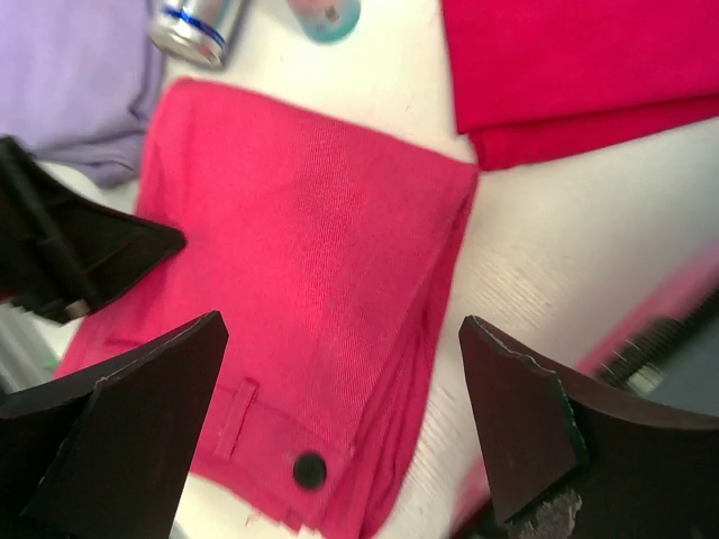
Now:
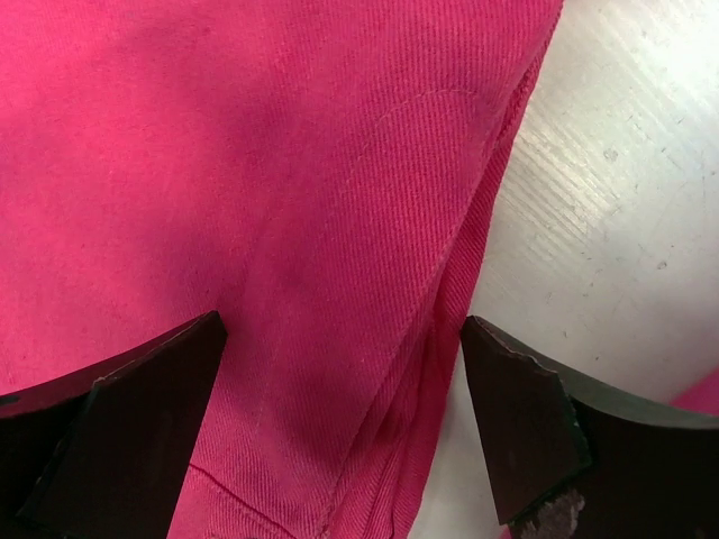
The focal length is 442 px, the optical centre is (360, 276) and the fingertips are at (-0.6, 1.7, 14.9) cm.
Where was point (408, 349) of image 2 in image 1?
[405, 335]
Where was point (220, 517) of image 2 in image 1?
[292, 438]
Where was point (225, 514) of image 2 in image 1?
[294, 437]
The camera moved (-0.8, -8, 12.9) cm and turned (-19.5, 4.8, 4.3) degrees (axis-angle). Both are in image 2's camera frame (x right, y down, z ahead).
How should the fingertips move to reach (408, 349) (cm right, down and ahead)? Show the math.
Same point in image 1: (405, 335)
Lens distortion: small
With the camera's turn undone = (405, 335) rotated by (19.5, -4.8, -4.3) degrees = (366, 181)
Shift in y = 181 - 349 = -168 px
Pixels from centre = 181 - 276 = -95 px
Depth = (focal length * move down - pixels from centre * move ahead) / shift = (442 * (-8) - (-95) * 12.9) / (-168) = (-3536 - (-1225.5)) / (-168) = -2310.5 / (-168) = 13.8 cm
Right of the camera = (x - centre x) * depth / focal length = (408 - 360) * 13.8 / 442 = 1.5 cm
Down from the camera = (y - centre y) * depth / focal length = (349 - 276) * 13.8 / 442 = 2.3 cm
From the fingertips = (right, down, depth) - fingertips = (1.5, 2.3, 13.8) - (-0.6, 1.7, 14.9) = (2.1, 0.6, -1.1) cm
Would closing now pinch that exact spot? maybe
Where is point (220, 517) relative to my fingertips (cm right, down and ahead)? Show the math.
Same point in image 1: (292, 438)
Lens distortion: small
With the camera's turn undone = (292, 438) rotated by (19.5, -4.8, -4.3) degrees = (265, 288)
Shift in y = 288 - 517 = -229 px
Pixels from centre = 288 - 276 = 12 px
Depth = (focal length * move down - pixels from centre * move ahead) / shift = (442 * (-8) - 12 * 12.9) / (-229) = (-3536 - 154.8) / (-229) = -3690.8 / (-229) = 16.1 cm
Right of the camera = (x - centre x) * depth / focal length = (220 - 360) * 16.1 / 442 = -5.1 cm
Down from the camera = (y - centre y) * depth / focal length = (517 - 276) * 16.1 / 442 = 8.8 cm
From the fingertips = (right, down, depth) - fingertips = (-5.1, 8.8, 16.1) - (-0.6, 1.7, 14.9) = (-4.5, 7.1, 1.2) cm
Would closing now pinch that exact spot? no
